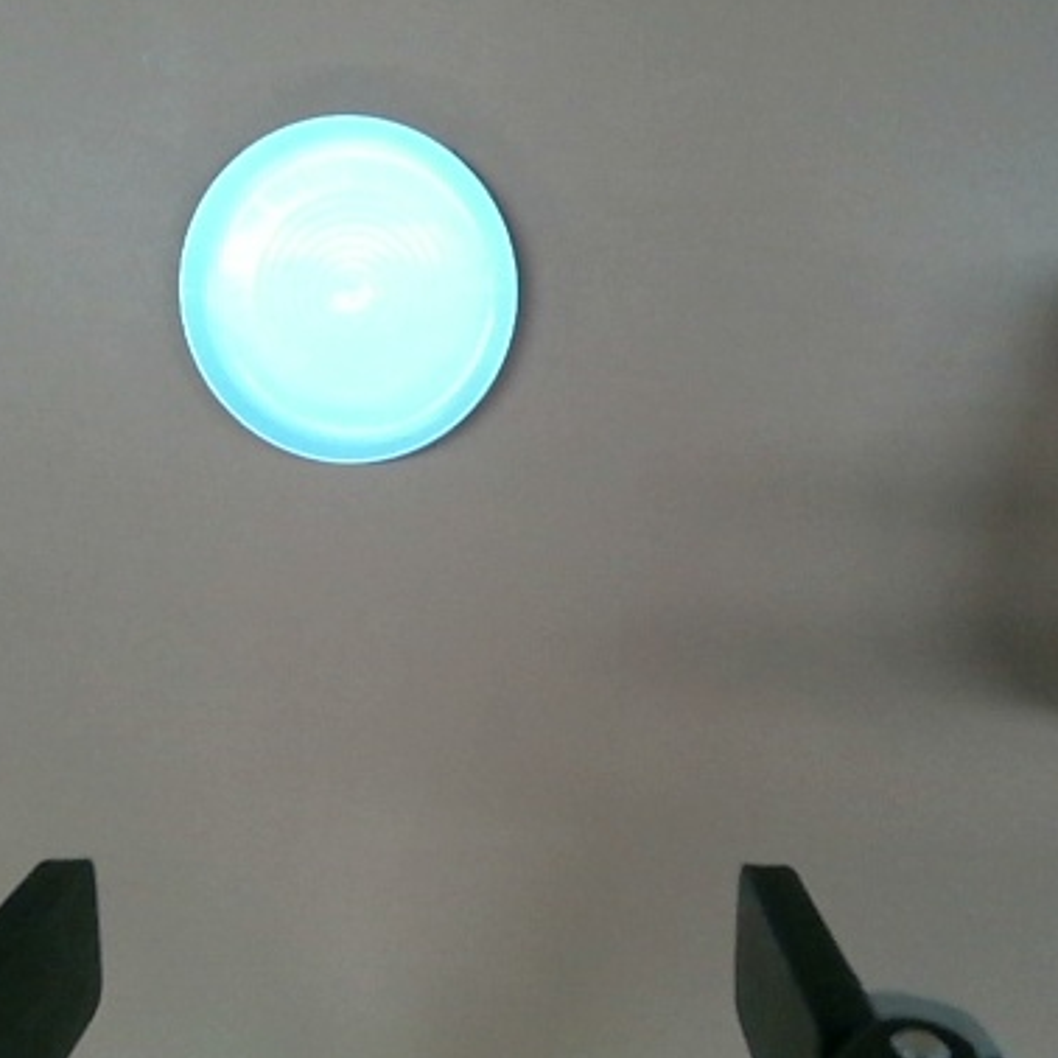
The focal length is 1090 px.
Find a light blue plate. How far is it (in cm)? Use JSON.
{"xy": [348, 272], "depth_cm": 59.6}
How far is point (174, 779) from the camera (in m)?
0.662
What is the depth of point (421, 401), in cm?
60.6
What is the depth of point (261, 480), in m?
0.626
